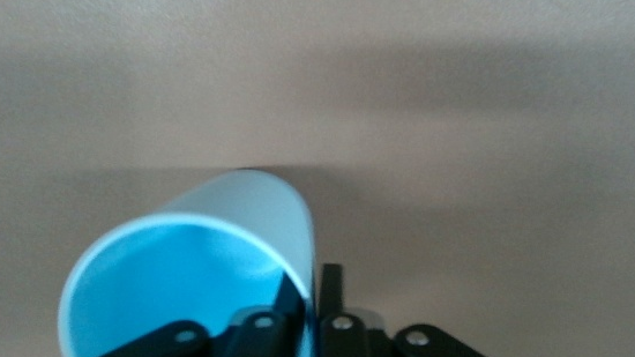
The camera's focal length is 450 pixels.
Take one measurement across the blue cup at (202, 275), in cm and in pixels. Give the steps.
True span: about 7.2 cm
Edge pixels: (82, 255), (313, 295)
Span in pixels = sqrt((313 - 82)^2 + (295 - 255)^2) = 234 px
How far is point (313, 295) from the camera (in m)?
0.15
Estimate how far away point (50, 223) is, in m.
0.21
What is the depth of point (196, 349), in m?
0.11
